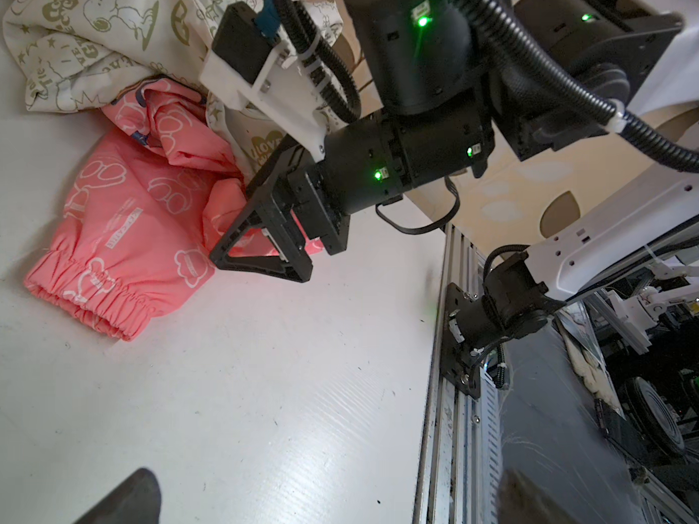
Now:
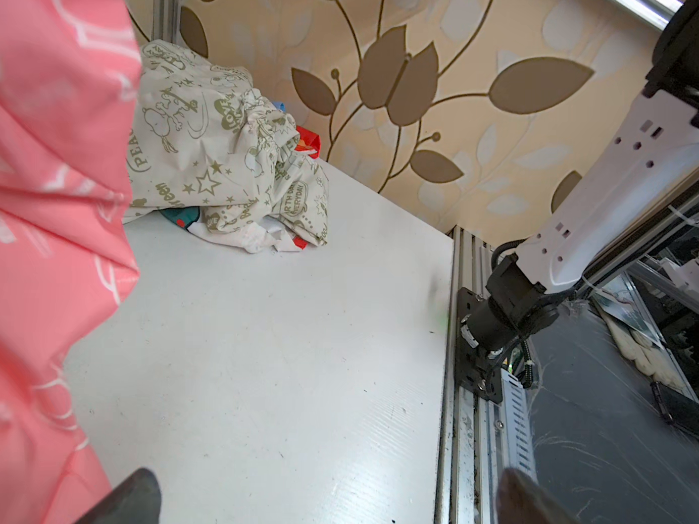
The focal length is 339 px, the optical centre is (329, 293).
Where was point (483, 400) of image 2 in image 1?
[462, 394]
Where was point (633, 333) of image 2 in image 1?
[584, 353]
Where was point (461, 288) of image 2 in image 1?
[450, 283]
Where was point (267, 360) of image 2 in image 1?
[266, 321]
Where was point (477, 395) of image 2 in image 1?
[458, 388]
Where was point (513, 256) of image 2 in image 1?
[521, 255]
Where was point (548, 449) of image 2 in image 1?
[513, 447]
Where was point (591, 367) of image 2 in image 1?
[550, 377]
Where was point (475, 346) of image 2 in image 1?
[461, 341]
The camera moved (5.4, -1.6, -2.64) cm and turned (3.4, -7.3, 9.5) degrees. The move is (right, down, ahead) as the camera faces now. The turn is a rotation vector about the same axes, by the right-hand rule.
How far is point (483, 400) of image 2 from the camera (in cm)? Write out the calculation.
Match in image 1: (462, 394)
Lens distortion: small
With the camera's turn undone = (462, 394) rotated by (-3.4, 7.3, -9.5) degrees = (536, 394)
Parallax in x = 536 - 483 = 53 px
Pixels from centre = 536 - 329 = 207 px
Depth = (focal length * move right - pixels from centre * move ahead) / parallax = (339 * 5.4 - 207 * (-2.64)) / 53 = (1830.6 - (-546.48)) / 53 = 2377.08 / 53 = 44.9 cm
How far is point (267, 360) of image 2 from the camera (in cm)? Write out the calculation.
Match in image 1: (266, 321)
Lens distortion: small
With the camera's turn undone = (266, 321) rotated by (-3.4, 7.3, -9.5) degrees = (316, 347)
Parallax in x = 316 - 267 = 49 px
Pixels from centre = 316 - 329 = -13 px
Depth = (focal length * move right - pixels from centre * move ahead) / parallax = (339 * 5.4 - (-13) * (-2.64)) / 49 = (1830.6 - 34.32) / 49 = 1796.28 / 49 = 36.7 cm
